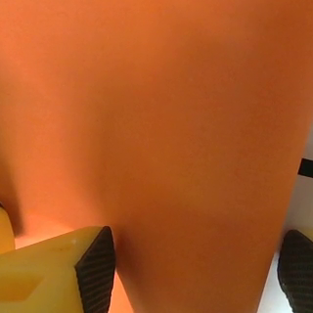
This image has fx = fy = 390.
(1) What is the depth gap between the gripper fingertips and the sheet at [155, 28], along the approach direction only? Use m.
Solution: 0.012 meters
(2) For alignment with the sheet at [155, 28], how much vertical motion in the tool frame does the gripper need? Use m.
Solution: up: 0.050 meters
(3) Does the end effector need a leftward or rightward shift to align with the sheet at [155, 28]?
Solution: left
